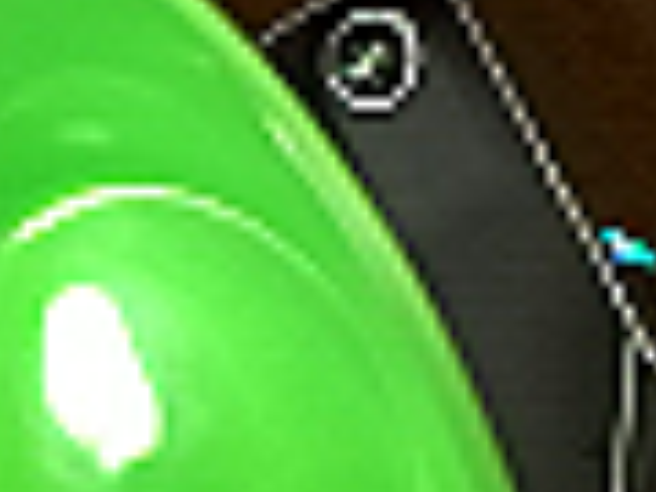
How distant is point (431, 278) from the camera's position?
0.516 meters

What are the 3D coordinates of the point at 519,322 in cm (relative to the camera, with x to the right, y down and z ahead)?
(9.5, 3.9, 49.3)

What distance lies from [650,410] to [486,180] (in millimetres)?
140

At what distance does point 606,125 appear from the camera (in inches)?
30.62

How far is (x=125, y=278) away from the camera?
0.584 feet

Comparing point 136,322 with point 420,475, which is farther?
point 136,322

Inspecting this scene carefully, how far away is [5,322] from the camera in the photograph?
0.616 ft

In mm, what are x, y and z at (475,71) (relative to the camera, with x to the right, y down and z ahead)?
(76, -90, 520)

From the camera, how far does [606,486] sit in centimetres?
46.3

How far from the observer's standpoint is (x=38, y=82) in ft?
0.520

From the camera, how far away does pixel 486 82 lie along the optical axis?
1.692 ft

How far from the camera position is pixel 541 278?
1.610 ft

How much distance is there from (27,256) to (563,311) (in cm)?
34.5

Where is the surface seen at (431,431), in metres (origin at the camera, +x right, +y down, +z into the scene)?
(0.011, 0.020, 0.103)

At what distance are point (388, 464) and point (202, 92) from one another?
6.5 centimetres

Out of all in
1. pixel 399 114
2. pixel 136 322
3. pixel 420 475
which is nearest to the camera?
pixel 420 475

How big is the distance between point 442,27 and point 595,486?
24.8cm

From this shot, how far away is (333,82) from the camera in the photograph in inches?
21.40

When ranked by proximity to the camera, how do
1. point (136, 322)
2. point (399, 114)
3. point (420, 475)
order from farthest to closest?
point (399, 114)
point (136, 322)
point (420, 475)

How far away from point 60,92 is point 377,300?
80 mm

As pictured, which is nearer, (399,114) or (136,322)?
(136,322)

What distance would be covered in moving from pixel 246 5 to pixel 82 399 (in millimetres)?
753
